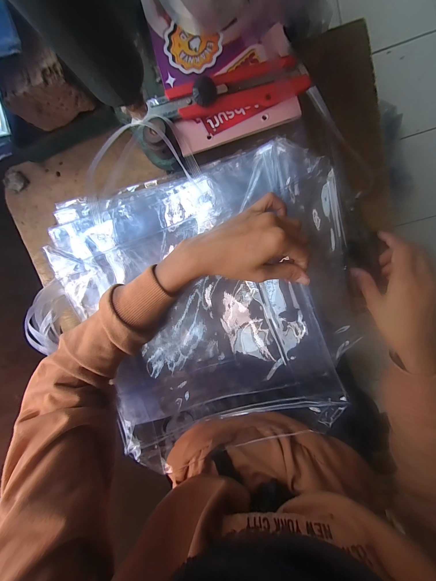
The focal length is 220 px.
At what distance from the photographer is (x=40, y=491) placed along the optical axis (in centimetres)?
16.1

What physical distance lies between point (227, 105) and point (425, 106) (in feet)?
3.362

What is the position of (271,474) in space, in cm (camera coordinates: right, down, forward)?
(6.8, 23.3, 27.7)

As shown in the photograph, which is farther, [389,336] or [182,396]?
[182,396]

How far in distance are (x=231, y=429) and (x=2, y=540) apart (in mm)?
247

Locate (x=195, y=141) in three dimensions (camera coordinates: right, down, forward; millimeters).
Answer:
(-23, -154, 227)

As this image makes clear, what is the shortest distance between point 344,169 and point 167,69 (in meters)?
0.217

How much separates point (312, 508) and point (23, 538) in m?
0.257

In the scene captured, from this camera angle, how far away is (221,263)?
0.675 ft

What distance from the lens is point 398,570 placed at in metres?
0.175

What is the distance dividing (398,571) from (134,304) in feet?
1.024

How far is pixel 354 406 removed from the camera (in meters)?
0.338

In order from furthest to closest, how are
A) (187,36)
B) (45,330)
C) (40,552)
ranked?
(45,330), (187,36), (40,552)

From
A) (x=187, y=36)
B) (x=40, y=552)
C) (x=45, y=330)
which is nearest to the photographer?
(x=40, y=552)

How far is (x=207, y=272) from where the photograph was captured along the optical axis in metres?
0.210

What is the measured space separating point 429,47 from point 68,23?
1.184 meters

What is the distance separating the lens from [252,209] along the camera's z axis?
23.2 cm

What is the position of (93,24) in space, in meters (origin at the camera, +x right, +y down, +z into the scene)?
(-0.060, -0.128, 0.106)

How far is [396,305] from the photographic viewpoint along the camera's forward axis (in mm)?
233

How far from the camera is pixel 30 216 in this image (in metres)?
0.293

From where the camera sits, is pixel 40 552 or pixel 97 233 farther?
pixel 97 233

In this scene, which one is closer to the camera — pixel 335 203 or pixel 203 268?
pixel 203 268

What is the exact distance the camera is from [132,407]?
295mm
